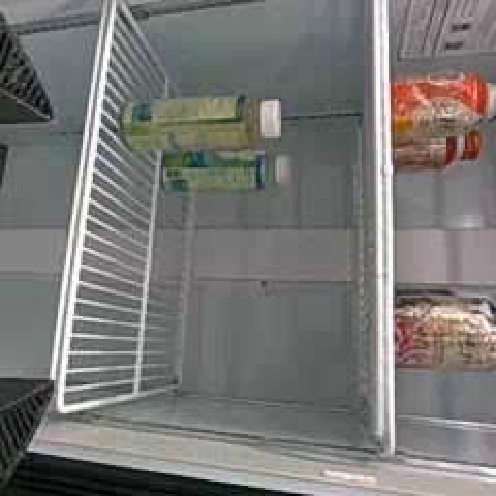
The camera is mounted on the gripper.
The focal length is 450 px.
- the bottle at (180, 125), width
Use a full sentence.
- The physical width of the bottle at (180, 125) comes out to 5.3 centimeters.
